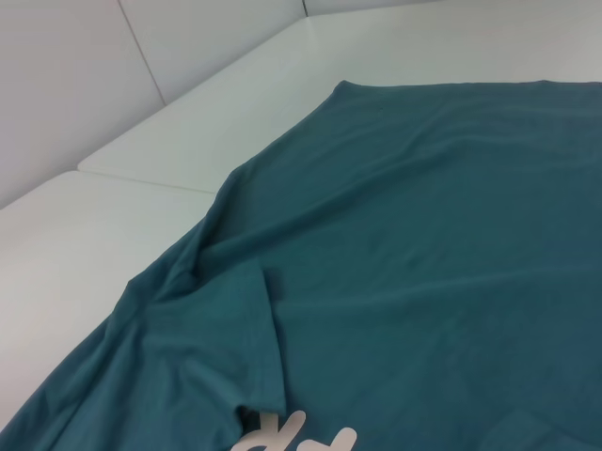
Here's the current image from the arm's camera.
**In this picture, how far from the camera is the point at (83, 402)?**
403 millimeters

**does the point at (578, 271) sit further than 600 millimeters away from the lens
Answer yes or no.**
No

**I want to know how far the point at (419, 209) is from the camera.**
490 millimeters

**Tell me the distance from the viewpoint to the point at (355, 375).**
360 millimeters

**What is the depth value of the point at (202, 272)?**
502 millimeters

